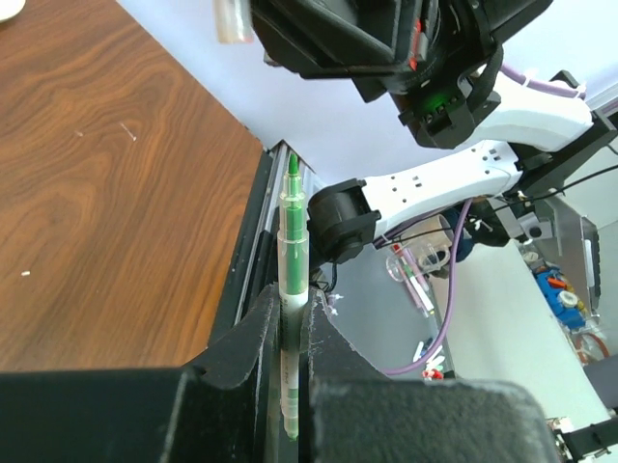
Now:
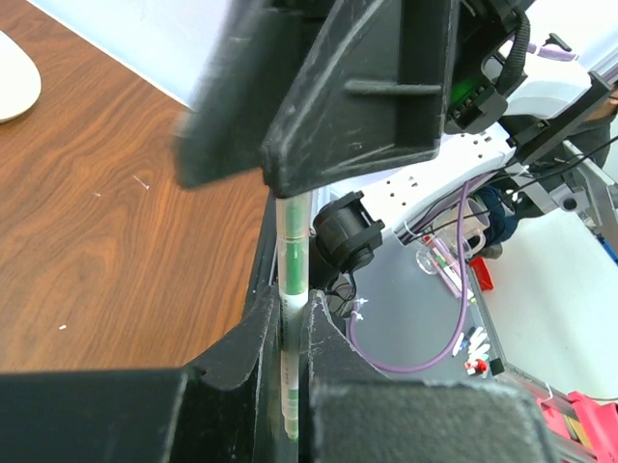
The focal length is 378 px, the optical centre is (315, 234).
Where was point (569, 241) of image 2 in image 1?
[508, 272]
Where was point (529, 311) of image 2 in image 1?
[464, 333]
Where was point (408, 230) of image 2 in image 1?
[383, 234]
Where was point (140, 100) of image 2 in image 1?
[134, 46]
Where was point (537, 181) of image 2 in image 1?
[509, 206]
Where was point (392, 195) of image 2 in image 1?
[394, 190]
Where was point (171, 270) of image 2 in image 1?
[153, 232]
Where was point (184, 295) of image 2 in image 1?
[165, 261]
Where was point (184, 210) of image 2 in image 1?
[171, 171]
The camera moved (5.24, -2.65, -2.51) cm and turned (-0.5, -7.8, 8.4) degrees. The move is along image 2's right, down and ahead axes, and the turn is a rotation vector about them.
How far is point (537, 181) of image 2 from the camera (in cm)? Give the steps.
Same point in image 1: (509, 206)
Lens distortion: small
Without the rotation = (509, 206) rotated by (0.5, 7.8, -8.4) degrees = (572, 166)
Parallax in x = 572 - 537 = 35 px
Pixels from centre = 572 - 315 = 257 px
Depth = (focal length · move right - pixels from centre · move ahead) / parallax = (378 · 5.24 - 257 · (-2.51)) / 35 = (1980.72 - (-645.07)) / 35 = 2625.79 / 35 = 75.0 cm
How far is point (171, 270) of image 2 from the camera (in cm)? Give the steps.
Same point in image 1: (153, 232)
Lens distortion: small
Without the rotation = (153, 232) rotated by (0.5, 7.8, -8.4) degrees = (212, 248)
Parallax in x = 212 - 171 = 41 px
Pixels from centre = 212 - 315 = -103 px
Depth = (focal length · move right - pixels from centre · move ahead) / parallax = (378 · 5.24 - (-103) · (-2.51)) / 41 = (1980.72 - 258.53) / 41 = 1722.19 / 41 = 42.0 cm
